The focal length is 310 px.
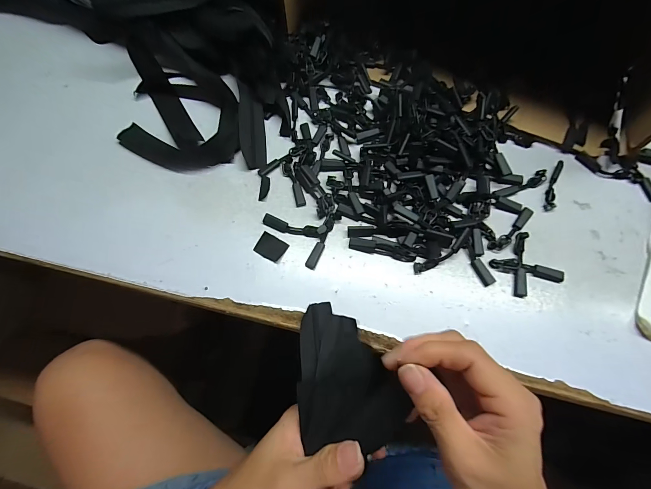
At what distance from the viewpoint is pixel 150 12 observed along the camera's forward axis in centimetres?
32.1

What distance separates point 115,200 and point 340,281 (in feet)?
0.775

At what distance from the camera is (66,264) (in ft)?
0.897

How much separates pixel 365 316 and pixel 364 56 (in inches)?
11.27

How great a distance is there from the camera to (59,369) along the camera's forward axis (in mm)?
318

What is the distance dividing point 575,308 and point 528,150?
159mm

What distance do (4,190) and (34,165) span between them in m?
0.035

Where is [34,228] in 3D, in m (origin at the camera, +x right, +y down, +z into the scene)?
(-0.277, -0.015, 0.294)

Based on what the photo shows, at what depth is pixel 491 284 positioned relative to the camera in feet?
0.852

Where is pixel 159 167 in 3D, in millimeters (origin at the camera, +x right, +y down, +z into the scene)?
(-169, -79, 314)

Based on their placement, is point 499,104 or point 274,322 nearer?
point 274,322

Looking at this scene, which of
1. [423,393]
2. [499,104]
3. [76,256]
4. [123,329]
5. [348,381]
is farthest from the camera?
[123,329]

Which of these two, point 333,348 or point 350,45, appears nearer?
point 333,348

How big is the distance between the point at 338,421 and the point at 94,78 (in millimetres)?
455

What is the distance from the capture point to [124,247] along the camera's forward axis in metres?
0.282

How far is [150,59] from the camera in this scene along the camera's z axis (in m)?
0.364

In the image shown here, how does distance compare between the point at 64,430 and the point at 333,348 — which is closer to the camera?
the point at 333,348

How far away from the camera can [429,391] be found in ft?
0.570

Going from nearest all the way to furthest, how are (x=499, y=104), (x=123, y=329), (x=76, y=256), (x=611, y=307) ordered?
(x=611, y=307) < (x=76, y=256) < (x=499, y=104) < (x=123, y=329)

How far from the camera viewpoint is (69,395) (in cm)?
30.6

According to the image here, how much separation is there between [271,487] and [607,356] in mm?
261

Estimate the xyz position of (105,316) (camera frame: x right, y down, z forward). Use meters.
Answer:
(-0.696, 0.227, 0.976)

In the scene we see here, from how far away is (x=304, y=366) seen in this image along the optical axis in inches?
8.73
